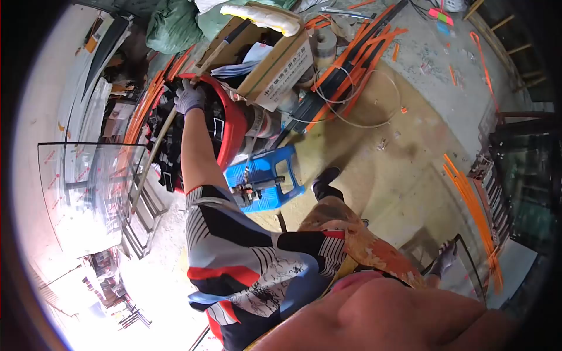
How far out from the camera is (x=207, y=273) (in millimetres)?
145

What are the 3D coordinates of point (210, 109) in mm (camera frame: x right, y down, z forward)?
(-277, -227, 570)

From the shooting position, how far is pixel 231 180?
0.929 meters

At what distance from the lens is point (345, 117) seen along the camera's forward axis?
1.171 meters

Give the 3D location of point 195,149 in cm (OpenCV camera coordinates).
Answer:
(-16.9, -4.3, 29.7)

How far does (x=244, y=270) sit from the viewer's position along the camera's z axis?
5.54 inches

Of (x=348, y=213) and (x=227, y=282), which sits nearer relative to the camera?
(x=227, y=282)

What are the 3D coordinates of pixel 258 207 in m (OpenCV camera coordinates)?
(-0.157, 0.179, 0.924)

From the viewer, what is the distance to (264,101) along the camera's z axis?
73.5 centimetres

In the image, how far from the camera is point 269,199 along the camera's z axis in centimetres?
90.1

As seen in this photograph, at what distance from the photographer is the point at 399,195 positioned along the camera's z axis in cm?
116.0

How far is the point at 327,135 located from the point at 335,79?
1.352 feet

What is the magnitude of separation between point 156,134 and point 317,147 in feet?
3.360

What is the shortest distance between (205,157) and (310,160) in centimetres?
105.5

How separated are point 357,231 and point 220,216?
0.210 m

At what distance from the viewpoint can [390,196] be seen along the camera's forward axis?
1181 mm

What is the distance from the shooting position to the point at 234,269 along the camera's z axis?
13.9 cm

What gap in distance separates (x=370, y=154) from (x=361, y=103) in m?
0.369

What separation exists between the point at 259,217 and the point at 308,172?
555 millimetres
